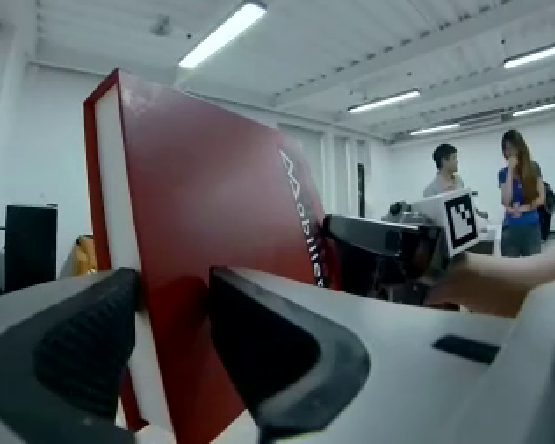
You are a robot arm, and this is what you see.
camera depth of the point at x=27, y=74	1.74 metres
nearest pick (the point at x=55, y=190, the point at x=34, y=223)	The point at x=34, y=223
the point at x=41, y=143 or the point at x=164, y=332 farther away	The point at x=41, y=143
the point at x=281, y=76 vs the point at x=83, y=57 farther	The point at x=281, y=76
